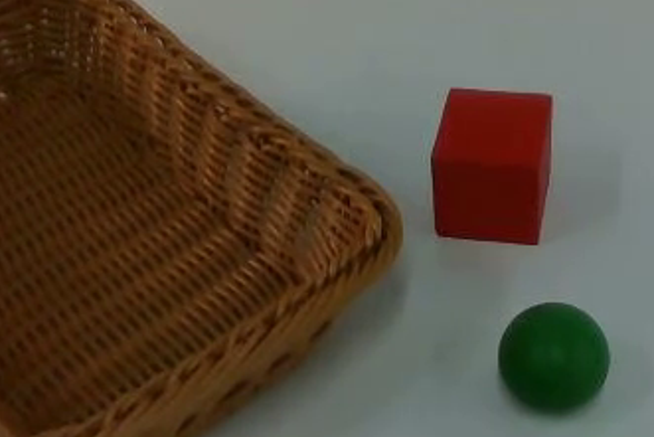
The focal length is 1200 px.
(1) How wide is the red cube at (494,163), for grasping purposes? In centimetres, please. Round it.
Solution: Approximately 5 centimetres.
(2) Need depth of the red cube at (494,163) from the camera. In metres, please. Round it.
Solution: It's 0.51 metres away.
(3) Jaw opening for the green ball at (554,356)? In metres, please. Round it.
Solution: That'd be about 0.04 metres.
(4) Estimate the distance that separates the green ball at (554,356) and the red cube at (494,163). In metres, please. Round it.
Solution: About 0.10 metres, straight-line.
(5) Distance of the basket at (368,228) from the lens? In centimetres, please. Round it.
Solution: 47 centimetres or so.
